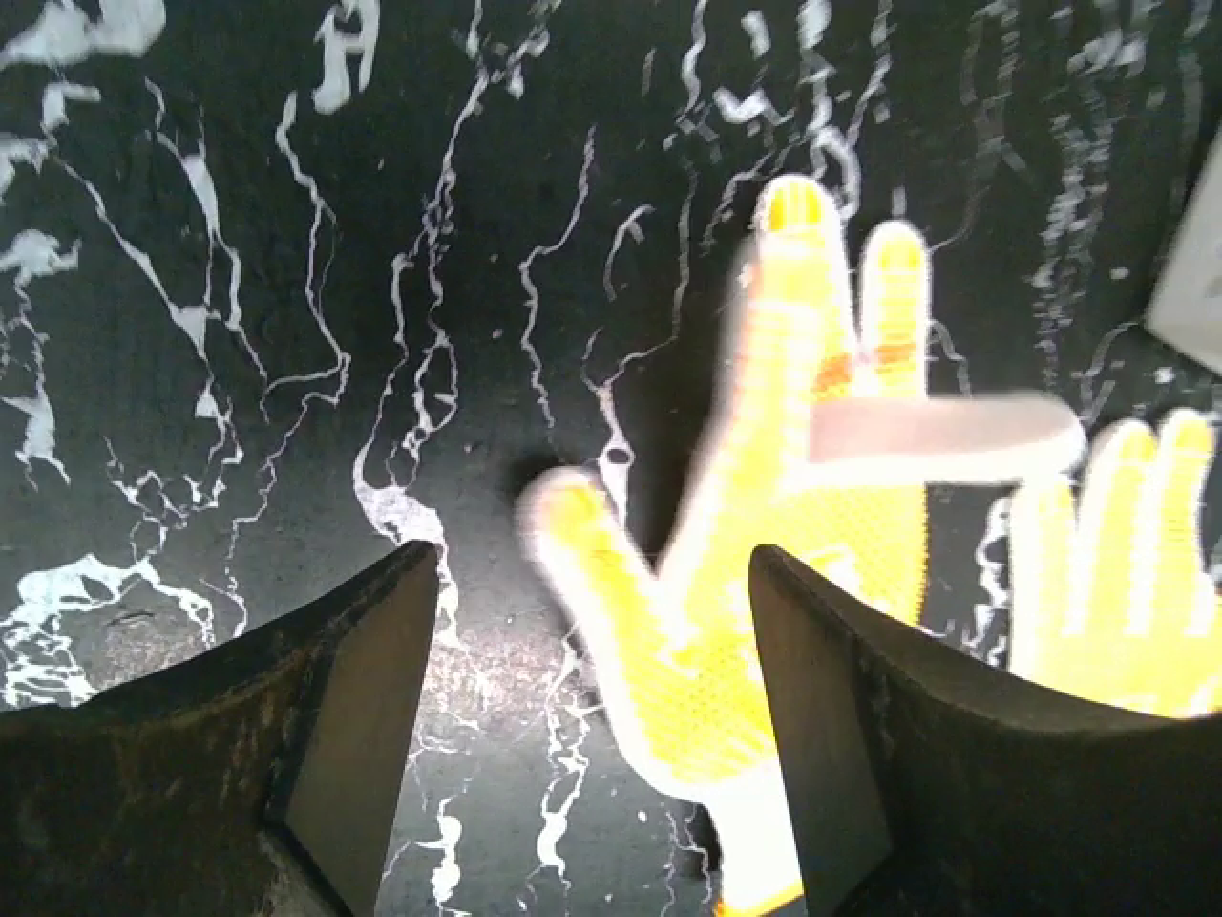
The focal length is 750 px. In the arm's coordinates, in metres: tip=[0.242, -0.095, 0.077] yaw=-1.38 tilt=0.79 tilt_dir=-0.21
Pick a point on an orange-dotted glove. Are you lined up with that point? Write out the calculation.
Orange-dotted glove: at (669, 639)
Going straight down, the gripper lands at: (508, 495)
Gap right in the image ≈ 0.044 m
Gap up in the image ≈ -0.044 m
Image right, in the arm's axes = (cos(yaw), sin(yaw)) = (cos(-1.38), sin(-1.38)) = (0.190, -0.982)
Image up, in the arm's axes = (-sin(yaw), cos(yaw)) = (0.982, 0.190)
Move = gap right × image right + gap up × image up = 0.044 × (0.190, -0.982) + (-0.044) × (0.982, 0.190) = (-0.035, -0.052) m
Goal = tip + move = (0.242, -0.095) + (-0.035, -0.052) = (0.207, -0.147) m
Length of the move = √((-0.035)² + (-0.052)²) = 0.063 m
Lined up (within 0.02 m)? 0.063 ≥ 0.02, so no
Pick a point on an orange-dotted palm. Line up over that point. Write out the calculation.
Orange-dotted palm: at (1117, 625)
Going straight down, the gripper lands at: (508, 495)
Gap right in the image ≈ 0.236 m
Gap up in the image ≈ -0.066 m
Image right, in the arm's axes = (cos(yaw), sin(yaw)) = (cos(-1.38), sin(-1.38)) = (0.190, -0.982)
Image up, in the arm's axes = (-sin(yaw), cos(yaw)) = (0.982, 0.190)
Move = gap right × image right + gap up × image up = 0.236 × (0.190, -0.982) + (-0.066) × (0.982, 0.190) = (-0.020, -0.244) m
Goal = tip + move = (0.242, -0.095) + (-0.020, -0.244) = (0.222, -0.339) m
Length of the move = √((-0.020)² + (-0.244)²) = 0.245 m
Lined up before moving (within 0.02 m)? 0.245 ≥ 0.02, so no
